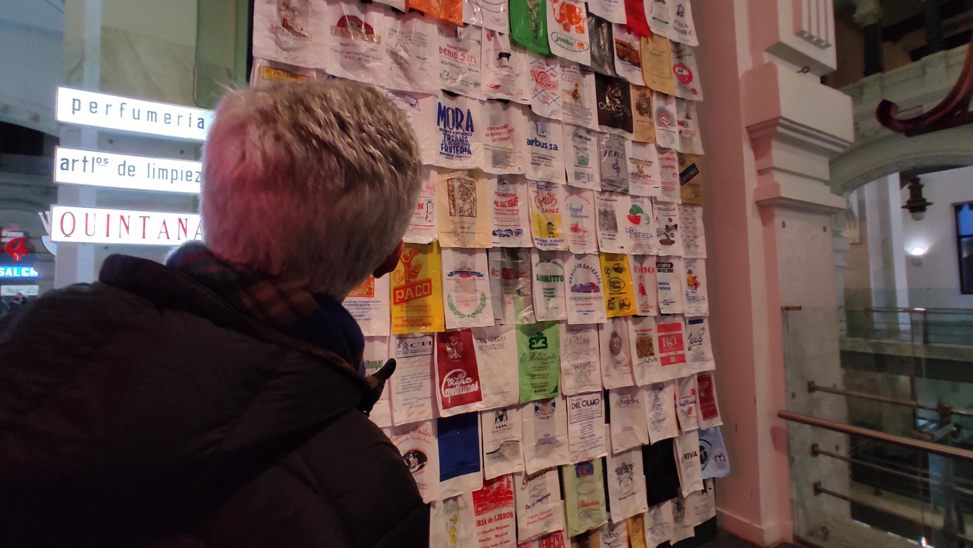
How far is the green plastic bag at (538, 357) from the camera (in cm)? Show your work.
Endpoints: (537, 322), (541, 399)
Real size: about 27.2 cm
Size in pixels = sqrt((541 - 537)^2 + (399 - 322)^2) = 77 px
Focal length: about 450 px
Distance from the camera = focal length * real size / size in pixels = 450 * 27.2 / 77 = 159.0 cm
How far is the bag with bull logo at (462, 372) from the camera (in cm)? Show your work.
Endpoints: (449, 331), (461, 413)
Real size: about 26.0 cm
Size in pixels = sqrt((461 - 449)^2 + (413 - 331)^2) = 83 px
Distance from the camera = focal length * real size / size in pixels = 450 * 26.0 / 83 = 141.0 cm
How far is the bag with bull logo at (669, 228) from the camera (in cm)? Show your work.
Endpoints: (665, 202), (670, 255)
Real size: about 23.5 cm
Size in pixels = sqrt((670 - 665)^2 + (255 - 202)^2) = 53 px
Distance from the camera = focal length * real size / size in pixels = 450 * 23.5 / 53 = 199.5 cm
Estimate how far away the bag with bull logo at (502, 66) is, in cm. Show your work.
Endpoints: (505, 34), (505, 100)
Real size: about 22.5 cm
Size in pixels = 100 - 34 = 66 px
Distance from the camera = focal length * real size / size in pixels = 450 * 22.5 / 66 = 153.4 cm
